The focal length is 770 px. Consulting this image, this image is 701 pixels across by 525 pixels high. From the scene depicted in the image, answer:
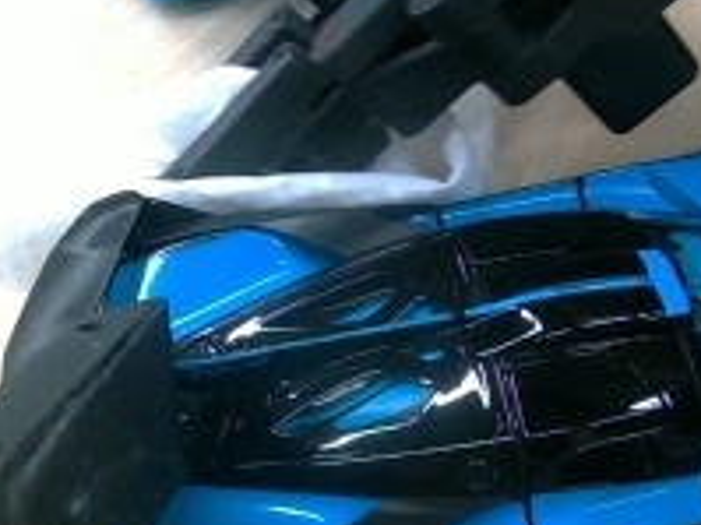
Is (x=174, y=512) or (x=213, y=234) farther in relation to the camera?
(x=213, y=234)

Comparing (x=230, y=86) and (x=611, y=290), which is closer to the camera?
(x=611, y=290)

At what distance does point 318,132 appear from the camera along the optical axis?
123 millimetres

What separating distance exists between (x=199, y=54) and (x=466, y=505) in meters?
0.144

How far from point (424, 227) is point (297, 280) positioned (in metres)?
0.027

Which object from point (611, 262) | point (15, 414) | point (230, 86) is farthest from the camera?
point (230, 86)

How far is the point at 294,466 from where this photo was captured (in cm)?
8.5

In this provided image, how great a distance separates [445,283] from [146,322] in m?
0.037

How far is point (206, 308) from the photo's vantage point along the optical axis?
0.319ft

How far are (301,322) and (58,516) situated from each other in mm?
39

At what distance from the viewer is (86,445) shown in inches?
2.65

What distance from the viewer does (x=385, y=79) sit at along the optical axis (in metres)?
0.112

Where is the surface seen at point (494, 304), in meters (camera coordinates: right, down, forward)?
(0.018, 0.005, 0.095)

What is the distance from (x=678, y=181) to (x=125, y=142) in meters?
0.093

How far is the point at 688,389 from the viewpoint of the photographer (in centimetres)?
9.2

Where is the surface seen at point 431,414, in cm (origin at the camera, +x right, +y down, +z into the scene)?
(1.0, 1.8, 8.8)

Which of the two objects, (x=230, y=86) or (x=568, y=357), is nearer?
(x=568, y=357)

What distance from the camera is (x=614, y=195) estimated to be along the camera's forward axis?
122 mm

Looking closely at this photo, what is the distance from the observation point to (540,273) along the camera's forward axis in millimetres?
99

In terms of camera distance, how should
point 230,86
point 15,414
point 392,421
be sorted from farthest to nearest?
point 230,86 > point 392,421 > point 15,414

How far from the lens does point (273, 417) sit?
0.088 m

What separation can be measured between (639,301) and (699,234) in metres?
0.016

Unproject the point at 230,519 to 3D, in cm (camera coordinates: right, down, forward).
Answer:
(-1.3, 2.8, 8.3)
